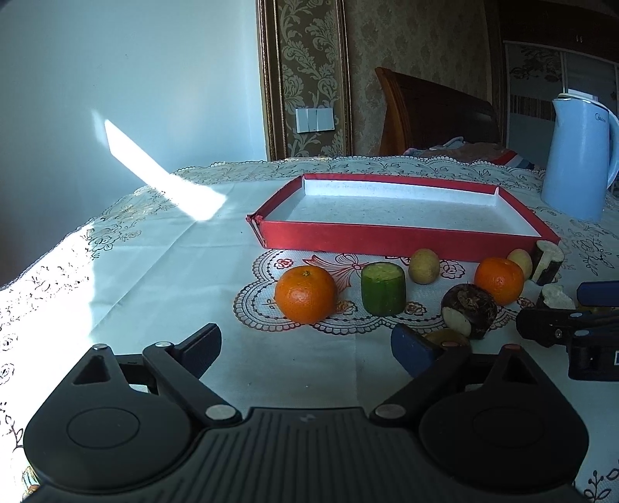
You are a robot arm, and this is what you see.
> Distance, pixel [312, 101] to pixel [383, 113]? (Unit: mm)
Measured in 3D, the distance from pixel [312, 101] to pixel [383, 113] is 496 mm.
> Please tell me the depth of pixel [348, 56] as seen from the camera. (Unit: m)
Pixel [348, 56] is at a depth of 0.960 m.
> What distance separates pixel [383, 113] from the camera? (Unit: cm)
The camera is separated from pixel [383, 113] by 125.8 cm.
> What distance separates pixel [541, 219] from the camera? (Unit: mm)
Pixel [541, 219] appears at a camera distance of 338 mm.
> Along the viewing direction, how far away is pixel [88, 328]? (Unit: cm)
Pixel [88, 328] sits 18.5 cm from the camera.
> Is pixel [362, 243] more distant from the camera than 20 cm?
yes
